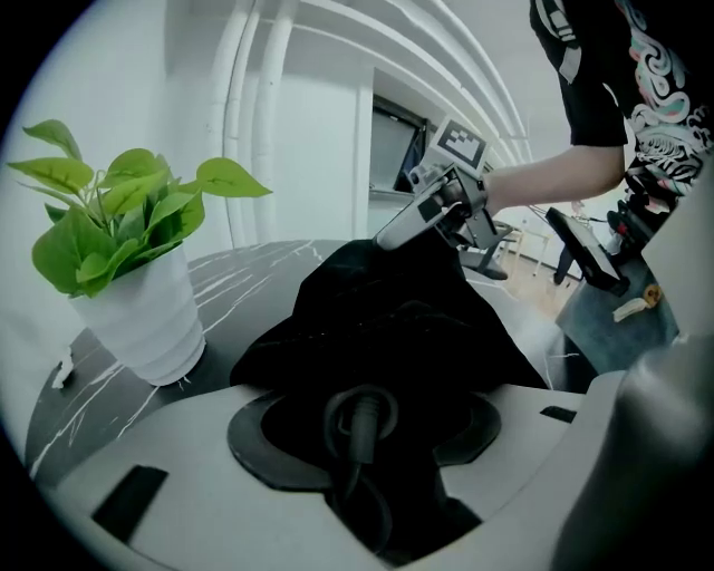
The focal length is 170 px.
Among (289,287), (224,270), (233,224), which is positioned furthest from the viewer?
(233,224)

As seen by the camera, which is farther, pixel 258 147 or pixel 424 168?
pixel 258 147

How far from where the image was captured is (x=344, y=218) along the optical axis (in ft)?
3.316

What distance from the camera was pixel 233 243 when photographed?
565mm

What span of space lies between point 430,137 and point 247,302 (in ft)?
6.805

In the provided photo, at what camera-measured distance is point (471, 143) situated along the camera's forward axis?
137mm

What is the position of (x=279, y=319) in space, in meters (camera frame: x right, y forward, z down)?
(-0.091, 0.177, 0.039)

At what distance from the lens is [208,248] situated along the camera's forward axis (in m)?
0.512

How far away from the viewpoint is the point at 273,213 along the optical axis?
61.0cm

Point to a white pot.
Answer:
[140, 318]

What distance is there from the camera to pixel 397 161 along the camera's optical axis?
1460 millimetres

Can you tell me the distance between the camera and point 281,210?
74.5 cm

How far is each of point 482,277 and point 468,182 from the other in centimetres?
23.3

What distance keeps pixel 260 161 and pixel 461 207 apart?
2.261ft

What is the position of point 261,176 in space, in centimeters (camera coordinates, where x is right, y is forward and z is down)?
(-36.9, 51.6, -40.5)

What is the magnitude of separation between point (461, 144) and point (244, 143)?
0.713 metres

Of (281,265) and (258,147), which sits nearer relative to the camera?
(281,265)

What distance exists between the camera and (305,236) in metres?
0.890
